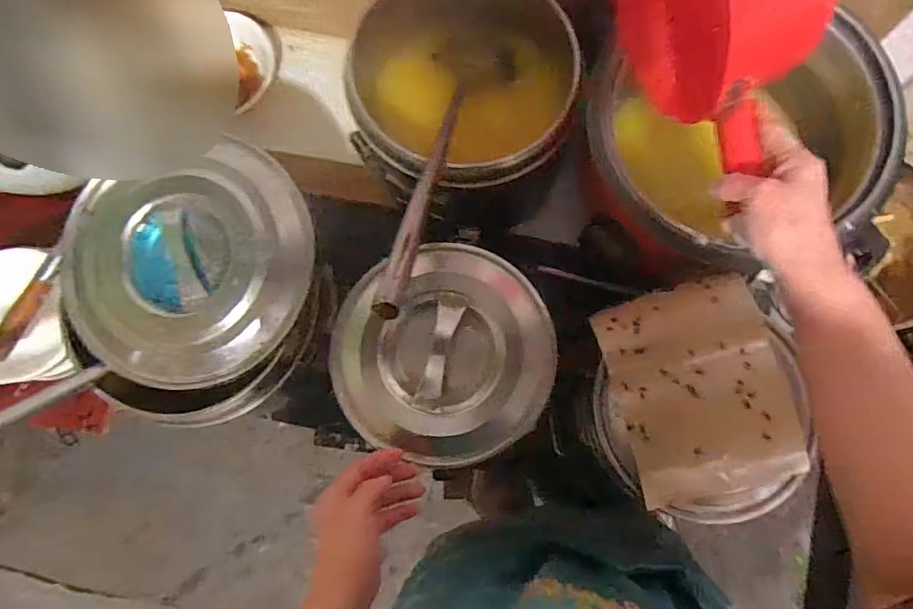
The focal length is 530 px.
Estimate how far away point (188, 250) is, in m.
0.521
